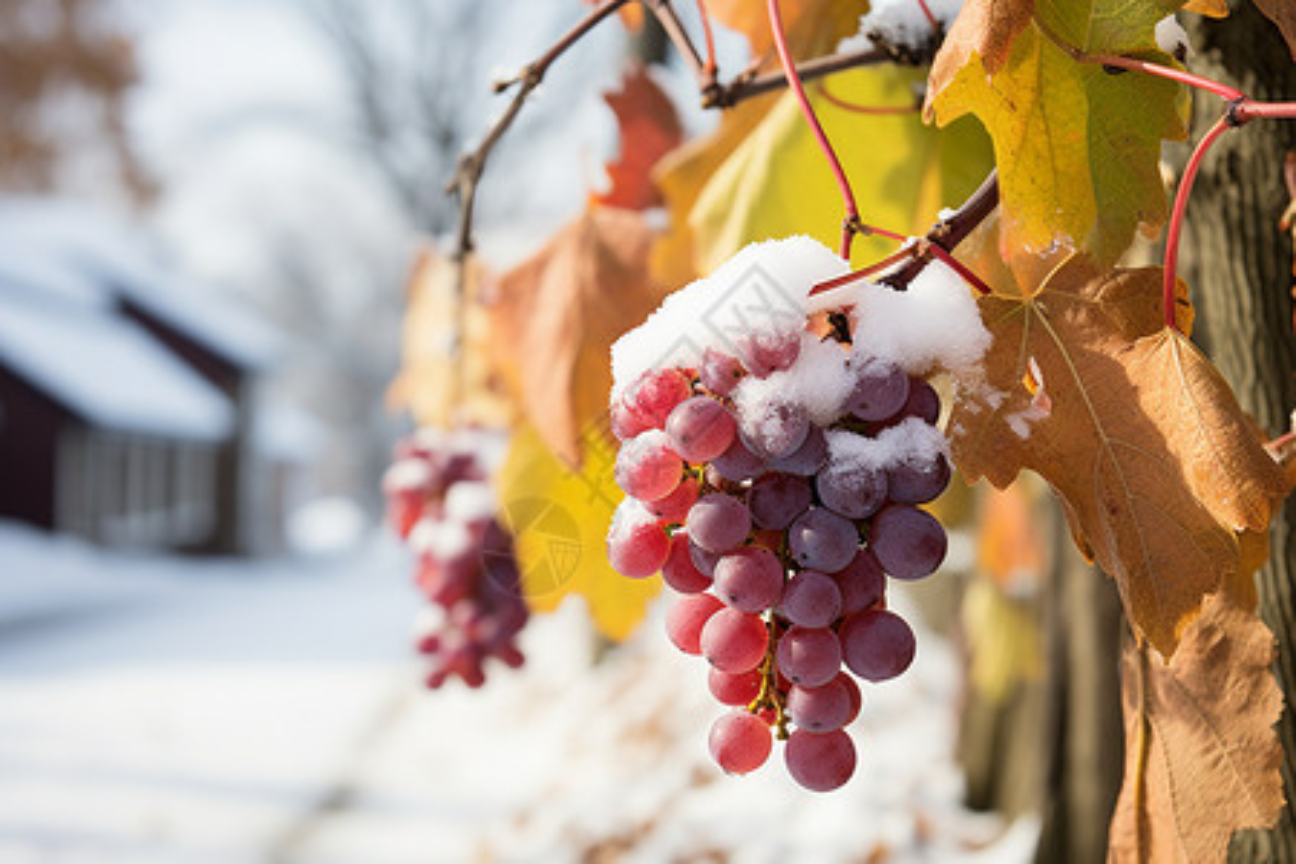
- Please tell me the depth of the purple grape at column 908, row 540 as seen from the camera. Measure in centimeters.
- Approximately 45 centimeters.
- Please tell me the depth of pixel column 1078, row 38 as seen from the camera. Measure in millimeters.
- Approximately 481 millimeters.
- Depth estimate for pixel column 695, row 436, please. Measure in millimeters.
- Approximately 437 millimeters.
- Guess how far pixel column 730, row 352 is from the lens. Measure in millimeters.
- Approximately 448 millimeters.
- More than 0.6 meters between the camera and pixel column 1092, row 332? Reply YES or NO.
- NO.
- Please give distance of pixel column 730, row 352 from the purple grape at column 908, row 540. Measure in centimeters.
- Approximately 6 centimeters.
